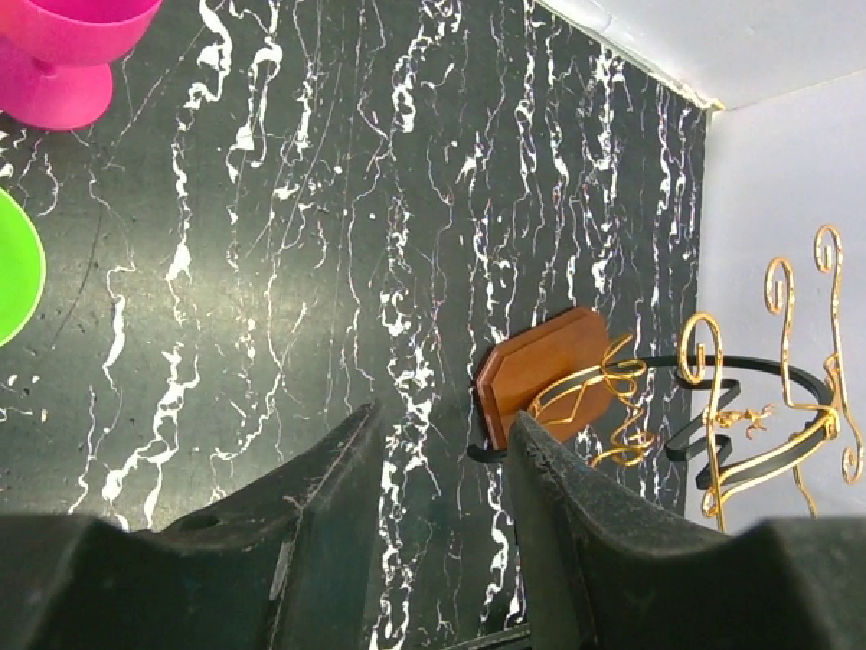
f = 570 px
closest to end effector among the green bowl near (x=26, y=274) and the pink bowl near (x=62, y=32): The green bowl.
